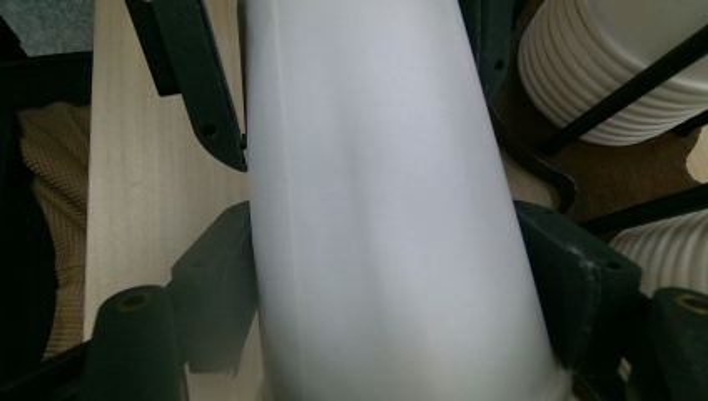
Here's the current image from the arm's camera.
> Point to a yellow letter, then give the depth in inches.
No yellow letter visible
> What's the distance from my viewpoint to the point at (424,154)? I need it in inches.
2.4
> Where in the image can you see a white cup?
(384,208)
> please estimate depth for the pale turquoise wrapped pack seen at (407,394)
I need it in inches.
Can't see any pale turquoise wrapped pack
